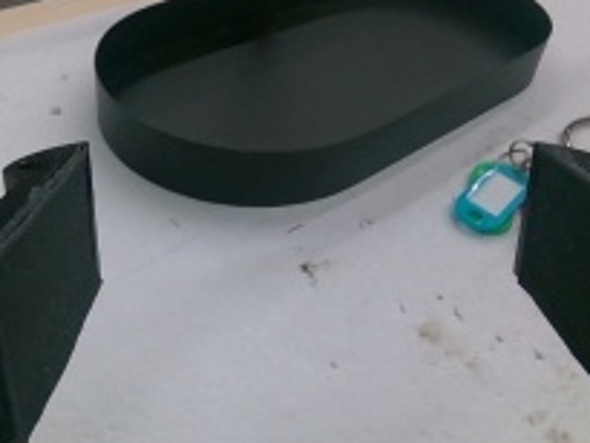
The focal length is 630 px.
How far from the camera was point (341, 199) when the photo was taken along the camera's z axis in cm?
28.1

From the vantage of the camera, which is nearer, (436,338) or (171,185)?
(436,338)

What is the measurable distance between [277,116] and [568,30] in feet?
0.836

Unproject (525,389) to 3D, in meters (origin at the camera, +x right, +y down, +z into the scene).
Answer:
(0.077, 0.056, 0.220)

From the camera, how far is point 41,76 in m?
0.329

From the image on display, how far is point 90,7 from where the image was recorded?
1.329 feet

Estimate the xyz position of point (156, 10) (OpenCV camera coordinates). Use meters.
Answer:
(-0.077, -0.118, 0.338)

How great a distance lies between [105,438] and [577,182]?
15.2 cm

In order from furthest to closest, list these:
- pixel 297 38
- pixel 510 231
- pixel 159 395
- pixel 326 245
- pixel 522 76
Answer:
pixel 297 38
pixel 522 76
pixel 510 231
pixel 326 245
pixel 159 395

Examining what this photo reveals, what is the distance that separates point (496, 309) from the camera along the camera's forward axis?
0.804 ft

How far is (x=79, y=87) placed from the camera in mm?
325

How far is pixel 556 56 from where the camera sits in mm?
416

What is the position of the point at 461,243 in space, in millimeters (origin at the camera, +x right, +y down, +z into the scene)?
(70, 9, 271)

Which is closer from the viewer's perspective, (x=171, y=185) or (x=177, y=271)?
(x=177, y=271)

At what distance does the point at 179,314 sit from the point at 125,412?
0.135 ft

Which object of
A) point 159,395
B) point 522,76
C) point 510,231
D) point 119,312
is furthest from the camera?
point 522,76

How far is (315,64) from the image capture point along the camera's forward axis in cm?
37.0

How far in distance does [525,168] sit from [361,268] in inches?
4.52

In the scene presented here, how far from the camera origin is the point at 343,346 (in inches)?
8.78

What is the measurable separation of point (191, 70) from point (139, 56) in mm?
30

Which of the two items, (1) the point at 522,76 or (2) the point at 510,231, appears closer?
(2) the point at 510,231

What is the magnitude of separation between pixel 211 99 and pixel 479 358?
0.186 m

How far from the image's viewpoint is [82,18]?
1.259 feet
